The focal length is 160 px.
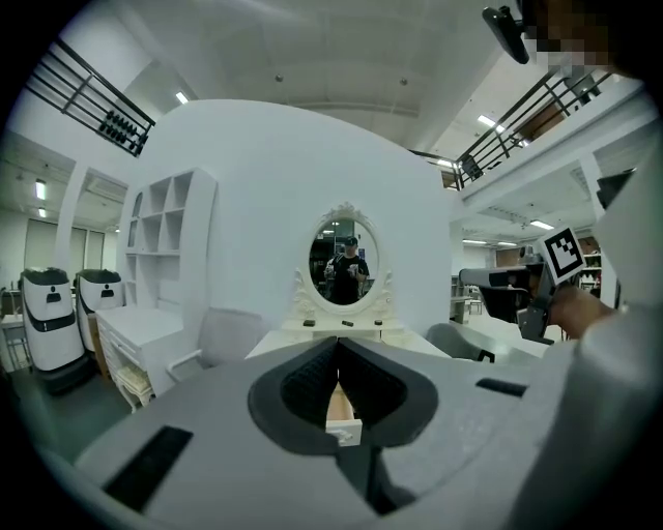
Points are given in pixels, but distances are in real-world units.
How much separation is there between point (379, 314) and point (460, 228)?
474.4cm

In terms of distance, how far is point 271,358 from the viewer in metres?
0.08

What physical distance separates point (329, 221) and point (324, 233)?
0.287 feet

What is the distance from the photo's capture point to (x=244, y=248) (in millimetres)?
1017

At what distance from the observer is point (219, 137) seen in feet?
3.55

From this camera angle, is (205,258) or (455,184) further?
(455,184)

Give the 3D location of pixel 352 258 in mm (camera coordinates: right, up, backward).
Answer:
(127, 25, -1026)

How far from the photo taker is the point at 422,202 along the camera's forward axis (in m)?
1.05

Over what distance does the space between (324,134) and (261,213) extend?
0.84 m

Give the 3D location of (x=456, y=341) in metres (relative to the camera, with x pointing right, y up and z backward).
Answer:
(0.879, -0.569, -0.878)

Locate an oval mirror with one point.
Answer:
[343, 266]

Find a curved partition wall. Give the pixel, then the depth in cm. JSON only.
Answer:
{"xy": [259, 175], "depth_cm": 104.9}

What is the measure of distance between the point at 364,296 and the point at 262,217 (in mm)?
887

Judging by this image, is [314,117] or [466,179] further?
[466,179]

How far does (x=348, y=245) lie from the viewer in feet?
3.36

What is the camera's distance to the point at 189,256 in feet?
2.79

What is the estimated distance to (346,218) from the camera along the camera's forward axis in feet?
3.29

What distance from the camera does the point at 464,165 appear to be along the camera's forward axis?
256.7 cm
